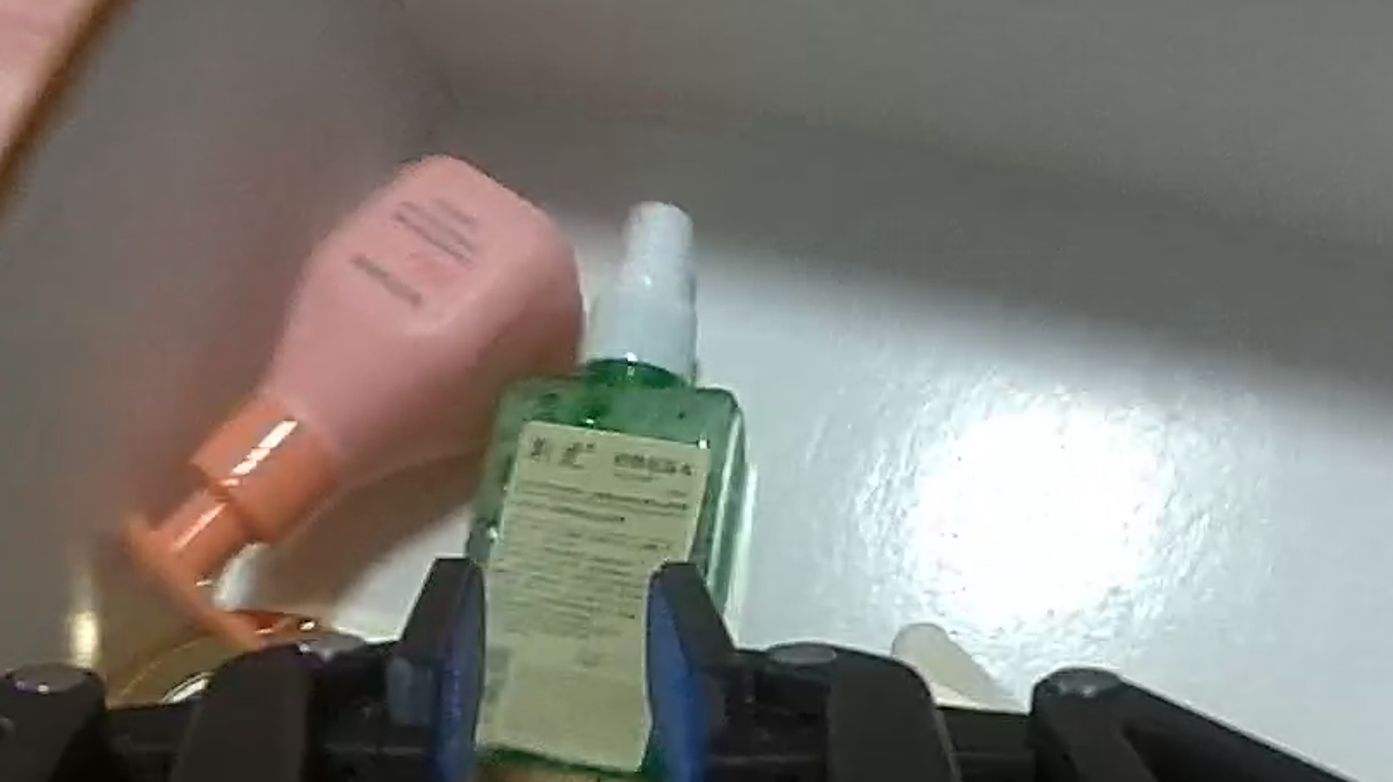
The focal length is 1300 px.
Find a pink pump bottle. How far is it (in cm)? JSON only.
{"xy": [437, 296], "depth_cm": 24.3}
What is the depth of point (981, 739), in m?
0.090
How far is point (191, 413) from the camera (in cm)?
25.0
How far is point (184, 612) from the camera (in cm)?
24.0
